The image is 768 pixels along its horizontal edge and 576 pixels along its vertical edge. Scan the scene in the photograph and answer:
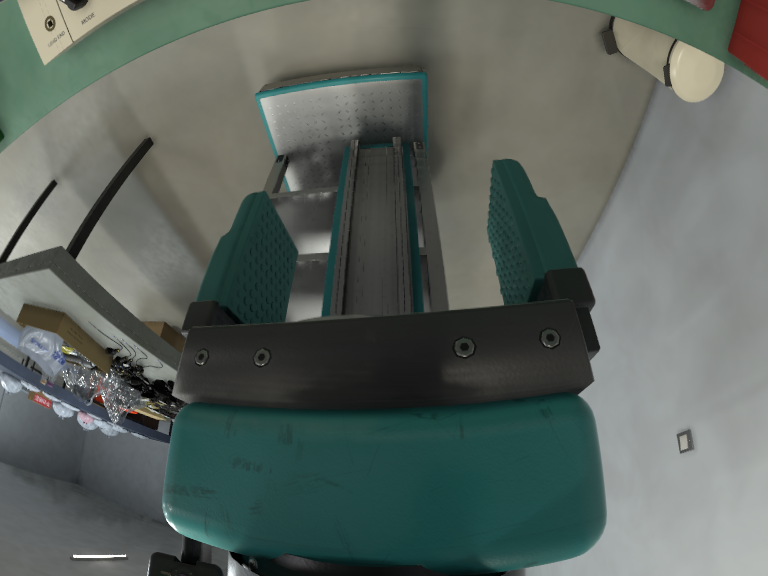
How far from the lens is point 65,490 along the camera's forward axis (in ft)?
17.058

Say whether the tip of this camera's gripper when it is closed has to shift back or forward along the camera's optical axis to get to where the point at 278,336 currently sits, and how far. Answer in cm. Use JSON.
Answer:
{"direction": "back", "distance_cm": 5.6}

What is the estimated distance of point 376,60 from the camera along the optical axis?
3.068 feet

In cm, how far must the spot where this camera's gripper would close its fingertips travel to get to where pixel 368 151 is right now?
101.0

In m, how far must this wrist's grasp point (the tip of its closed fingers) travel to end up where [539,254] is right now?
0.067

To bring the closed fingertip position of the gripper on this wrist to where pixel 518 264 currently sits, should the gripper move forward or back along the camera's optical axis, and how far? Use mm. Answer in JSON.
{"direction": "back", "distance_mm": 37}

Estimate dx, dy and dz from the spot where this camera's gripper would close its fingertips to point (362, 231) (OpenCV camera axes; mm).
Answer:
(-54, -112, 705)

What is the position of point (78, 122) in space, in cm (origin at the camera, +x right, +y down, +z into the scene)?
(-141.1, -76.4, 93.3)

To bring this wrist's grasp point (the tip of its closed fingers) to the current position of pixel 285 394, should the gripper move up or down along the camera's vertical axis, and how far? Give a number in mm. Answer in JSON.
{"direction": "down", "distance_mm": 53}

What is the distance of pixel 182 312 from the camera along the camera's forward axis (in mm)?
2358

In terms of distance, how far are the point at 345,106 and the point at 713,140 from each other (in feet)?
4.154

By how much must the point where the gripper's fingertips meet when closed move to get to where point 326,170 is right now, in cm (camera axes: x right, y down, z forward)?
(-21.2, -40.4, 104.0)

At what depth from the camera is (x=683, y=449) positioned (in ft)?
2.605

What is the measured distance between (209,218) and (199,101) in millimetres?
668

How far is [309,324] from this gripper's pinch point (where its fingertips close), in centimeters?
7.0

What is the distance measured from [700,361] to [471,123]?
1253mm

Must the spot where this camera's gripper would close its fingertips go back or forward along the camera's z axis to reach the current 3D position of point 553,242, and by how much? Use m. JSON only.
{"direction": "back", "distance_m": 0.047}

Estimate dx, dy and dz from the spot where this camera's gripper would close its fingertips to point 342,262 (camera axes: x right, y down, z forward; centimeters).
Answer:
(-9.3, -2.6, 61.3)

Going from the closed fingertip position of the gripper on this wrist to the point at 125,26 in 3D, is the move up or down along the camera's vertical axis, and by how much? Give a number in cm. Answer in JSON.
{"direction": "up", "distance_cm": 29.2}

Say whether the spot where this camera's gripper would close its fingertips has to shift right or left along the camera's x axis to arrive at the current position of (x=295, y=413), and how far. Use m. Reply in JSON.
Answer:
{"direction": "left", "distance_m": 0.017}
